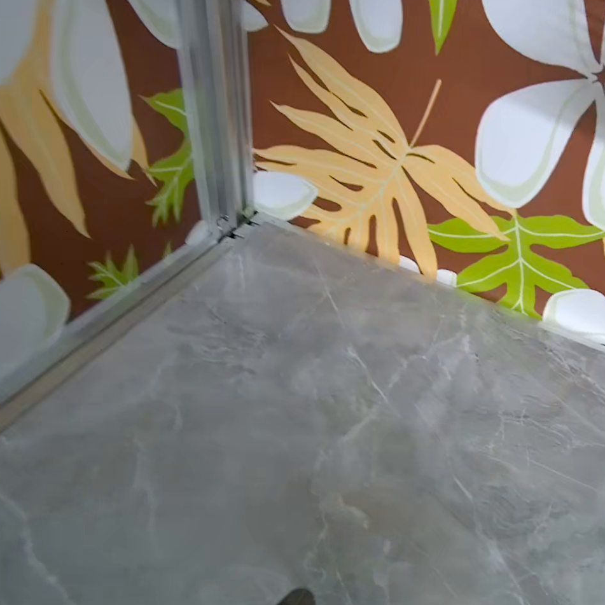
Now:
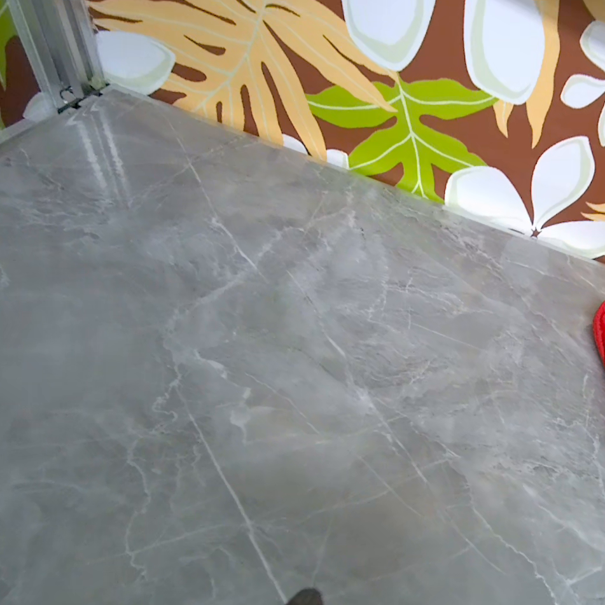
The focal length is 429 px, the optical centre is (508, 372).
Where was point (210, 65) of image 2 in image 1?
[347, 199]
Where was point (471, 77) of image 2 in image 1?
[585, 215]
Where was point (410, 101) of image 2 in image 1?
[524, 232]
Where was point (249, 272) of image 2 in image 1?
[381, 406]
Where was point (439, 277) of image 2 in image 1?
[551, 406]
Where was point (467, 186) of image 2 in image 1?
[566, 305]
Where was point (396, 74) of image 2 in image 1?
[514, 211]
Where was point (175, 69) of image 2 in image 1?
[316, 201]
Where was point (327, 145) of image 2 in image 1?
[439, 266]
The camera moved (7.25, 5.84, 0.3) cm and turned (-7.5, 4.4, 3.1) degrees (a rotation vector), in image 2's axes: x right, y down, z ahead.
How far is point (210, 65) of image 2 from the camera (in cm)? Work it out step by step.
Match in image 1: (347, 199)
Lens distortion: small, but non-square pixels can throw off triangulation
Depth by eye ≈ 41.6 cm
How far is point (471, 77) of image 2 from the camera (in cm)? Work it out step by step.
Match in image 1: (585, 215)
Lens distortion: small, but non-square pixels can throw off triangulation
Depth by eye ≈ 41.6 cm
